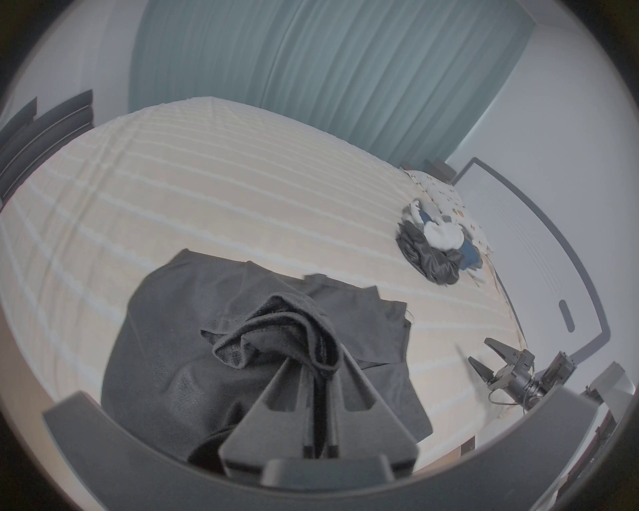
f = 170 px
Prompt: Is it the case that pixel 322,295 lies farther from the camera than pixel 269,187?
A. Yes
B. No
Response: B.

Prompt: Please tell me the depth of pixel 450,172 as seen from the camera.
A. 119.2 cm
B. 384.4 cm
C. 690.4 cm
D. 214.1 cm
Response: A.

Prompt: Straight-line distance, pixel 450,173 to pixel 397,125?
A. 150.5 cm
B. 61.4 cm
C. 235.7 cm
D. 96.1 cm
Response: B.

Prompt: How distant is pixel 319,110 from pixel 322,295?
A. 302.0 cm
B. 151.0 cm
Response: B.

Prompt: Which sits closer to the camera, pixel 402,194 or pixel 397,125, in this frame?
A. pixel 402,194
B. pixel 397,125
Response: A.

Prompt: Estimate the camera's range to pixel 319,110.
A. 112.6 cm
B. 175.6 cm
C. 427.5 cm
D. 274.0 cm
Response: A.

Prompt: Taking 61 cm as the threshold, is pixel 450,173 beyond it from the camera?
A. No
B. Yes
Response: B.

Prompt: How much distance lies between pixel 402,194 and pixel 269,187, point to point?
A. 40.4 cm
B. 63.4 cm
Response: B.

